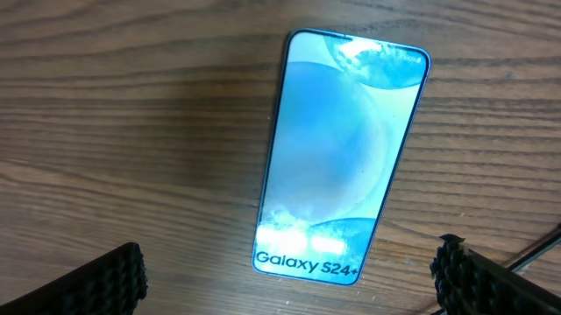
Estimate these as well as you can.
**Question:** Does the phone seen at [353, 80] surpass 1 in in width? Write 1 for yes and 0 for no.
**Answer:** 1

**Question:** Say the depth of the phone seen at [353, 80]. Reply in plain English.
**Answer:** In camera coordinates, the phone seen at [353, 80] has a depth of 5.9 in.

